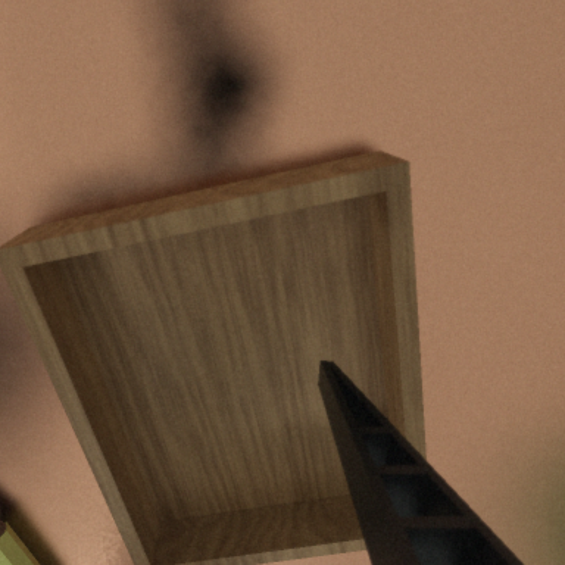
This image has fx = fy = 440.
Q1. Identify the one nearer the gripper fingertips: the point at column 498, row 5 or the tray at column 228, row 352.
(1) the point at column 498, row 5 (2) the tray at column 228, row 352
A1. 2

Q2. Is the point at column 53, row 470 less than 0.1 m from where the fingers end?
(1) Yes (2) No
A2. 1

